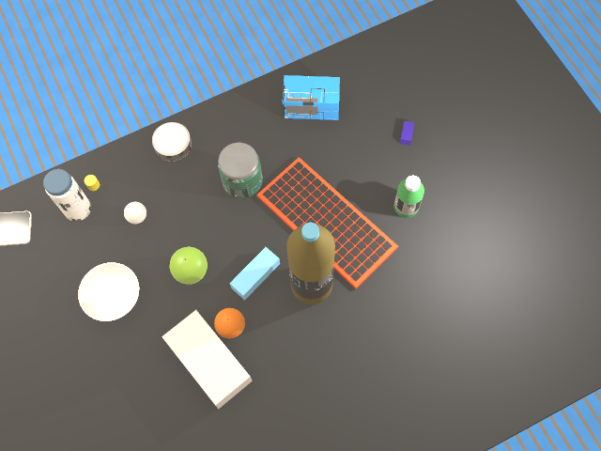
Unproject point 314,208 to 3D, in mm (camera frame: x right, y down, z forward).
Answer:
(30, -38, 1638)

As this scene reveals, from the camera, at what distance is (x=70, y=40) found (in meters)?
2.64

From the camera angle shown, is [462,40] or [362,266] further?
[462,40]

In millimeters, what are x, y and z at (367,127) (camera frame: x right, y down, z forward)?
(153, -224, 1724)

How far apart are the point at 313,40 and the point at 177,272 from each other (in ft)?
4.38

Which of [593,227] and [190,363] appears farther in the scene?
[593,227]

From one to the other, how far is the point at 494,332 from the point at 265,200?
55.5 cm

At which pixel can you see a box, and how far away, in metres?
(311, 97), 1.670 metres

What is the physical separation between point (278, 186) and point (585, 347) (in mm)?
719

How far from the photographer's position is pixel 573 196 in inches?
64.96

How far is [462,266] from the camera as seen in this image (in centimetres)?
159.6

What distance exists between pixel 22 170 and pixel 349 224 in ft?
4.34

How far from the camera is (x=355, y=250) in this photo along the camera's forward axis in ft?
5.24

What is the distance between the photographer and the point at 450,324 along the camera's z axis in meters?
1.55

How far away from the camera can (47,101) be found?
254.9 cm

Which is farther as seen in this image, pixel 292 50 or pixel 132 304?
pixel 292 50

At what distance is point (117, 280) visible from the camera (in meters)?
1.60

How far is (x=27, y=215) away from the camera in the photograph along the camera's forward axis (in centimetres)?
165.2
